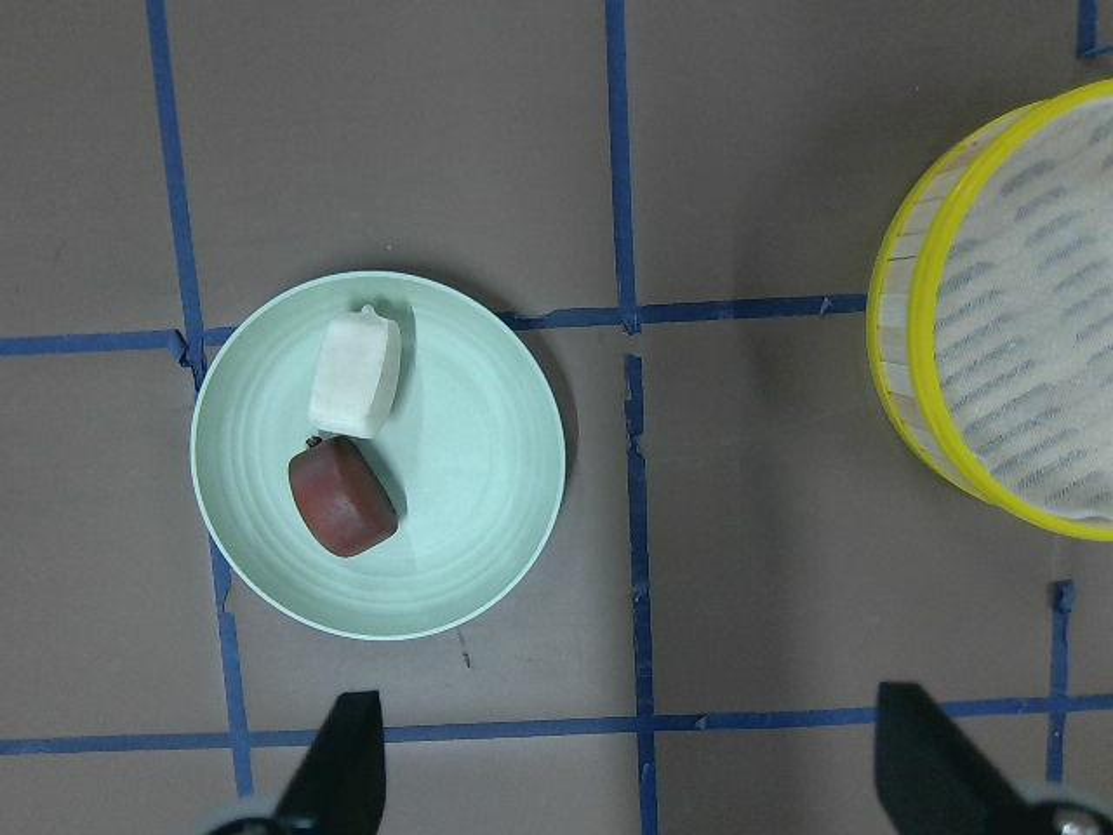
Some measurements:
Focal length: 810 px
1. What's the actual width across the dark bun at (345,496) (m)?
~0.043 m
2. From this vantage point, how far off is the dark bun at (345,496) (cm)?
~41.9 cm
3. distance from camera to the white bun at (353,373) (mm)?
~413 mm
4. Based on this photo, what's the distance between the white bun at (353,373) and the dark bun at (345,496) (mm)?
~64 mm
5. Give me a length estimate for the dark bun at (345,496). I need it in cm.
~6.2 cm
